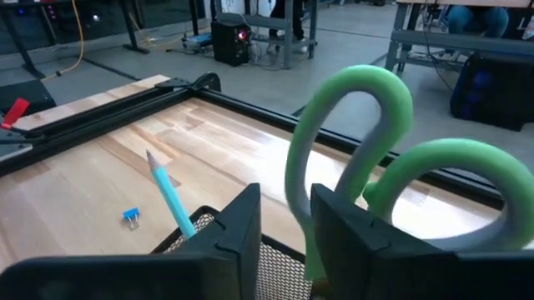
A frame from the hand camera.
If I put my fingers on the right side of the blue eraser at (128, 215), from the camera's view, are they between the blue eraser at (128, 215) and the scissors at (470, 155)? yes
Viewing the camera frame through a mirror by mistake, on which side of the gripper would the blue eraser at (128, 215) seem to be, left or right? right
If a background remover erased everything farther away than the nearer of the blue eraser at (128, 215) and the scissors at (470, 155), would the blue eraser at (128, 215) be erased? yes
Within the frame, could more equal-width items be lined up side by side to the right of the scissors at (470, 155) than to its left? no
